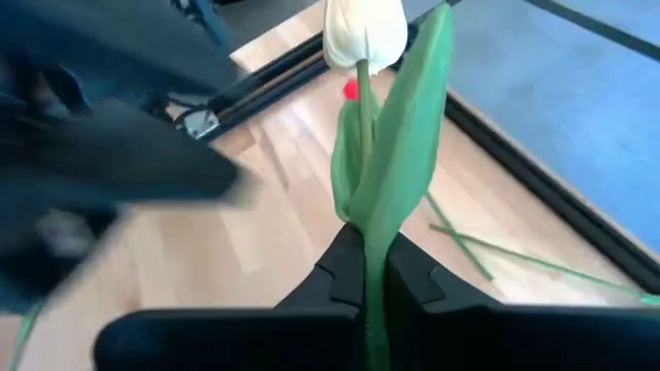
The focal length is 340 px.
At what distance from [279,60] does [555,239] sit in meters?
0.494

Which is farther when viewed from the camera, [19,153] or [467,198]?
[467,198]

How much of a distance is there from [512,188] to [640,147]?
1162mm

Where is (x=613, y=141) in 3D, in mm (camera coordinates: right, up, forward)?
(1017, 146, 1179)

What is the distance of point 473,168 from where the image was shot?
16.07 inches

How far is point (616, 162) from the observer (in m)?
1.144

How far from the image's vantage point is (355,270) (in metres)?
0.072

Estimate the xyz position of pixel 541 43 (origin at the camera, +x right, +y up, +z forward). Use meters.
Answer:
(0.958, 0.622, 1.482)

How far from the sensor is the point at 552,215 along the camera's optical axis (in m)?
0.355

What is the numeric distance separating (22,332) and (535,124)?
5.120ft

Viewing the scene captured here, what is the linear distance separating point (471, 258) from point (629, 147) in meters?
1.217

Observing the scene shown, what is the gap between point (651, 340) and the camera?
3.4 centimetres

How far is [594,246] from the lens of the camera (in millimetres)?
329

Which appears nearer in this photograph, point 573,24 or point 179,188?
point 179,188

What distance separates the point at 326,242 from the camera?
0.415m

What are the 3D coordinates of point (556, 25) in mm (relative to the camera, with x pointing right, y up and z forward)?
(1041, 718, 1507)

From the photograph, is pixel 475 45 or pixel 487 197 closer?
pixel 487 197

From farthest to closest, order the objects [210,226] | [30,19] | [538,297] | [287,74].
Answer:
[287,74] > [210,226] > [538,297] > [30,19]

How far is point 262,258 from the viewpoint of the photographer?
0.430 m

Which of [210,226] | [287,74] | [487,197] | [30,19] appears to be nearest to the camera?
[30,19]

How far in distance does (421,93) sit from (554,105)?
5.008 ft

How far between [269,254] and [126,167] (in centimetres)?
35.4

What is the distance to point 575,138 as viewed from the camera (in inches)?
48.20
